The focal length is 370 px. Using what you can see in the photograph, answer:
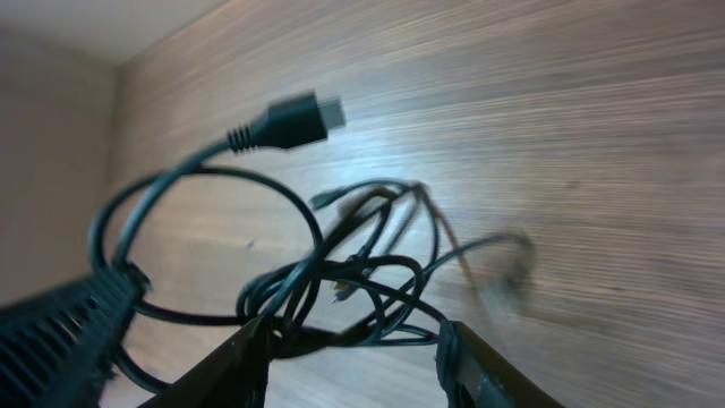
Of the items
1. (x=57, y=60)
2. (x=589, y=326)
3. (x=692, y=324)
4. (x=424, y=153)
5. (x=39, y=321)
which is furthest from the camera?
(x=57, y=60)

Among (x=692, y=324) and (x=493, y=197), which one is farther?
(x=493, y=197)

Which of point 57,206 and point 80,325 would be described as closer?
point 80,325

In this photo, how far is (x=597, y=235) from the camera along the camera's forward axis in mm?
249

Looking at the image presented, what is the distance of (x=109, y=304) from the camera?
15.3 cm

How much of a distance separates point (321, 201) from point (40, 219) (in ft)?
2.336

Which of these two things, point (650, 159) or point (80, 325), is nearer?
point (80, 325)

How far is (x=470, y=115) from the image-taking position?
314 mm

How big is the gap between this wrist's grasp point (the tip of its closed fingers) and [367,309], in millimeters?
276

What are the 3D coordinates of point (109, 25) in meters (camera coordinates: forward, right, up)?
(0.683, -0.468, 0.334)

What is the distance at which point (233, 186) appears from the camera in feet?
1.709

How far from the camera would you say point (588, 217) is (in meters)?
0.253

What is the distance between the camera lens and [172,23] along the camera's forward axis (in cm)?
65.7

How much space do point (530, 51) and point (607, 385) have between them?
0.246 meters

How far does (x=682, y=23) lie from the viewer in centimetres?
23.2

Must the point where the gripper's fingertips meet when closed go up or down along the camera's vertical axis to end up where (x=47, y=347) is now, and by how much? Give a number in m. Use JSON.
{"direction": "down", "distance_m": 0.020}

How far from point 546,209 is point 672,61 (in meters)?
0.119

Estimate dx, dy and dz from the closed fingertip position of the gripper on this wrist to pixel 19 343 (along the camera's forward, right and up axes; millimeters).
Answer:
(42, -127, -18)

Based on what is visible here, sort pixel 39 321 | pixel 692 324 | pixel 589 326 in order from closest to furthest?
pixel 39 321, pixel 692 324, pixel 589 326

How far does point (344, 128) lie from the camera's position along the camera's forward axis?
15.81 inches

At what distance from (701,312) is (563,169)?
0.379 feet

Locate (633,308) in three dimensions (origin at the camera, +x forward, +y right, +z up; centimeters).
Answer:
(23.4, 17.7, -6.8)

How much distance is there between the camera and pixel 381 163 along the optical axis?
366 millimetres

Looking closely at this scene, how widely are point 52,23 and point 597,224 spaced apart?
36.70 inches

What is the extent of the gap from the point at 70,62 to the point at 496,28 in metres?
0.896

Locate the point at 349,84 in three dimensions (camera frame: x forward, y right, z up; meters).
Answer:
(0.402, -0.010, 0.130)

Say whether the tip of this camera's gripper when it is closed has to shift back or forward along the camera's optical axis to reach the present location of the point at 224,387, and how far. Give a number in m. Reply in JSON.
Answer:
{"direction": "back", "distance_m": 0.030}
